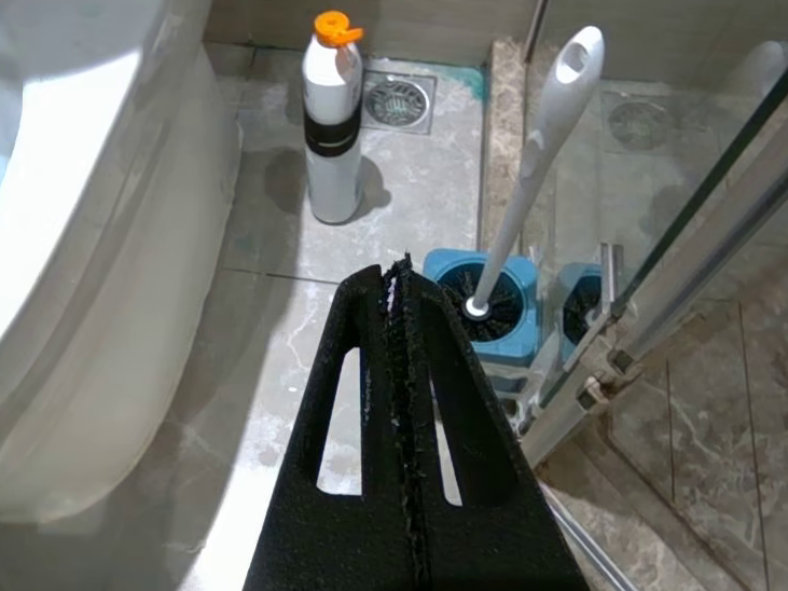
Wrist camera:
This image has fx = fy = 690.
To touch the cleaner bottle at 332,63 and then the floor drain, should the gripper travel to the right or left?
(a) right
(b) left
-> (a)
Numbering them 1 and 2 from the left in this photo, which gets number 1, the floor drain or the cleaner bottle at 332,63?
(a) the floor drain
(b) the cleaner bottle
-> (b)
Would a stick that only spans the distance from the camera to the cleaner bottle at 332,63 be long enough to touch the floor drain from the camera?
(a) yes
(b) no
-> (a)
Does the floor drain fall short of being as far from the camera as the cleaner bottle at 332,63?
(a) no
(b) yes
-> (b)
